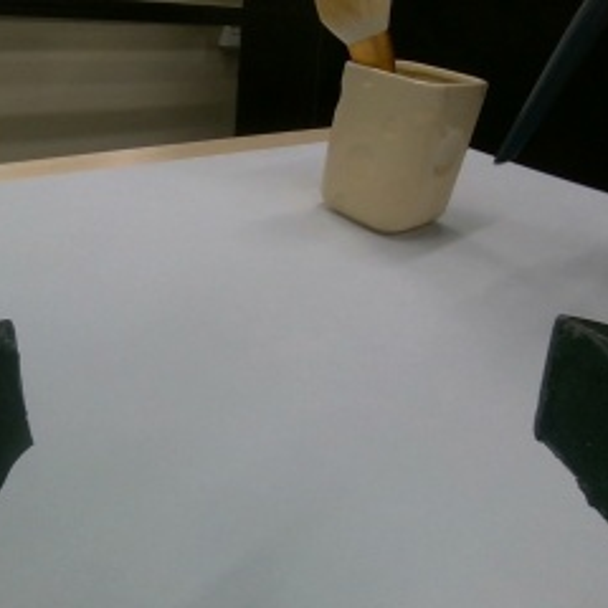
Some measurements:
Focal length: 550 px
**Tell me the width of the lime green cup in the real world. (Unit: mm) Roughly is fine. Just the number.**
not in view

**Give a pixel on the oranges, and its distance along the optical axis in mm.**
not in view

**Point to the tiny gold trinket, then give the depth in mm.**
not in the image

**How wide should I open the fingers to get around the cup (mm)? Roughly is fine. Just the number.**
97

